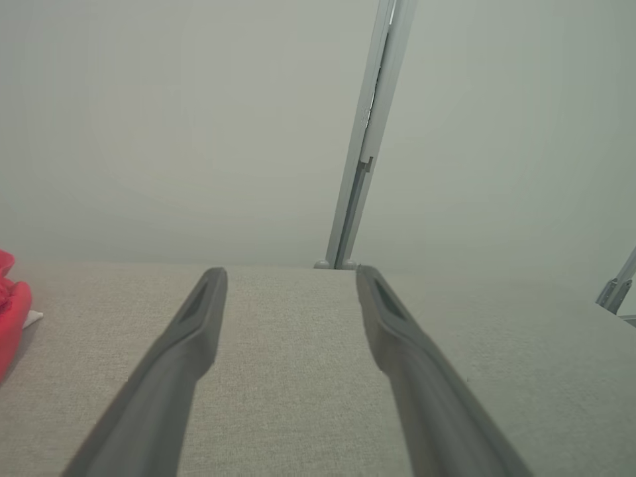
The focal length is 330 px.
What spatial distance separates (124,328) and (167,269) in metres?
0.134

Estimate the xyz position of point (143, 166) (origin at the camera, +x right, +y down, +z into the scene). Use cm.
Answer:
(-33.4, -13.7, 60.2)

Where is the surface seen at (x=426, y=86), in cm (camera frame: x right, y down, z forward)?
(22.9, -32.0, 69.4)

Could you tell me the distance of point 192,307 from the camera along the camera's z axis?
0.279 feet

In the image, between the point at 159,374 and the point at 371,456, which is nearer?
the point at 159,374

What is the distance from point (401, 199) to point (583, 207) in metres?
0.543

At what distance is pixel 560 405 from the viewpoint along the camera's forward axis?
317 millimetres

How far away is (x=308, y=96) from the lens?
0.637 metres

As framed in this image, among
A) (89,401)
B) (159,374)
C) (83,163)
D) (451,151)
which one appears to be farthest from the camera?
(451,151)

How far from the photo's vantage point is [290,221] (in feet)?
2.433

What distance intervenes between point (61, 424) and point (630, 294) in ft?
4.695

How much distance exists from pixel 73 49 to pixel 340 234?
24.66 inches

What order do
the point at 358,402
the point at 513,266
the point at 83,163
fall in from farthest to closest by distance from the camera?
the point at 513,266 > the point at 83,163 > the point at 358,402

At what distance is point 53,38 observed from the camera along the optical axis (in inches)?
18.80

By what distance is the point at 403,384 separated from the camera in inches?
2.80

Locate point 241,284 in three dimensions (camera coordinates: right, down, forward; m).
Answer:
(-0.098, 0.059, 0.415)

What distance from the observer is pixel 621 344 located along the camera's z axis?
0.456m

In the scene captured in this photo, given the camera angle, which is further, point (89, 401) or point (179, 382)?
point (89, 401)

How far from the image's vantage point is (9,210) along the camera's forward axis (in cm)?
56.2

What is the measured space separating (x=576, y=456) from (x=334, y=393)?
0.200 m

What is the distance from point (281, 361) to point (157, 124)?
501 millimetres

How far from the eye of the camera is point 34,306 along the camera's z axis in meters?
0.308

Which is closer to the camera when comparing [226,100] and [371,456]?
[371,456]
